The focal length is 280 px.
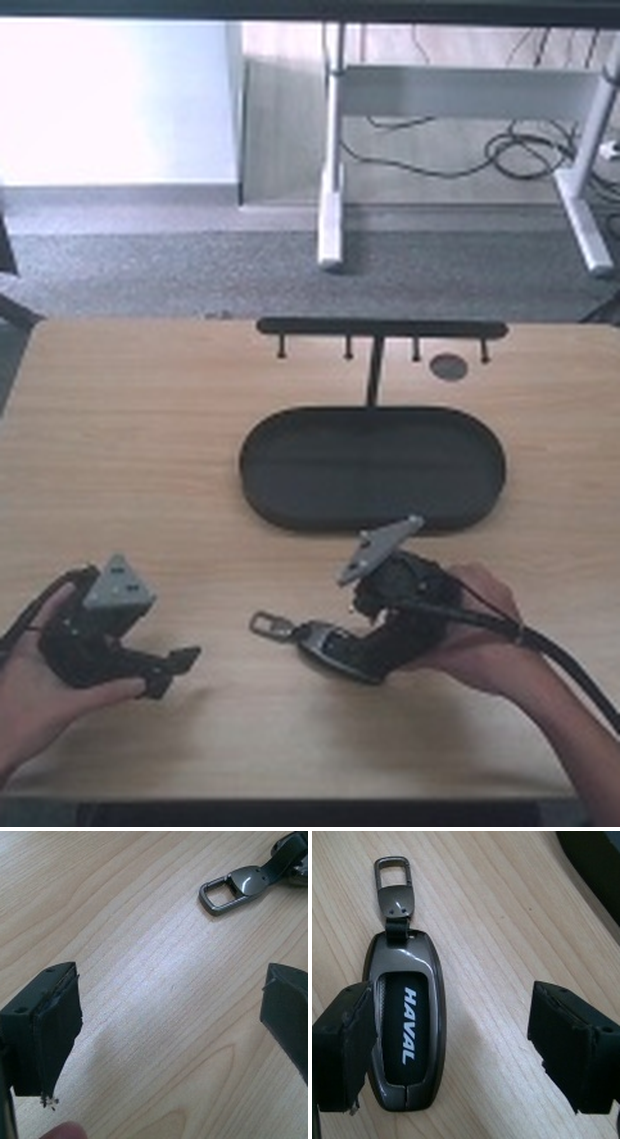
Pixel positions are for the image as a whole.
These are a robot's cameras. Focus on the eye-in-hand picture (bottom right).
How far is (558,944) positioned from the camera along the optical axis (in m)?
0.174

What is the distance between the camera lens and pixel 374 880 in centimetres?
16.2

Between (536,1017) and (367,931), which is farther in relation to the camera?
(367,931)

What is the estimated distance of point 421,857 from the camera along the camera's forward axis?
6.71 inches

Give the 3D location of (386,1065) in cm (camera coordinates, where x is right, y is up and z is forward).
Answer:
(-3.8, -3.8, 12.8)

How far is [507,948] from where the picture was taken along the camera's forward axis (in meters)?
0.167

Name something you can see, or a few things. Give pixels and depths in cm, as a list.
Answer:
- dark grey car key fob (406,1024): 13.4 cm

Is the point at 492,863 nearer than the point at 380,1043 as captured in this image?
No

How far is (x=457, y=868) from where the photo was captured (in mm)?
173

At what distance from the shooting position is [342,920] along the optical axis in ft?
0.501

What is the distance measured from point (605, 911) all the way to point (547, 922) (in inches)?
1.51

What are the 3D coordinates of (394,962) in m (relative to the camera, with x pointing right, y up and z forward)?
(-0.035, 0.011, 0.133)

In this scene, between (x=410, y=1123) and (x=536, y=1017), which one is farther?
(x=410, y=1123)

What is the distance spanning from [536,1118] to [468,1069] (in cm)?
4.3

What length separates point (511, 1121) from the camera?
0.146 m

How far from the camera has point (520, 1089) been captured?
5.93 inches

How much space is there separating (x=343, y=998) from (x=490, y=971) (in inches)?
3.80

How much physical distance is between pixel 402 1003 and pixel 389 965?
2.0cm
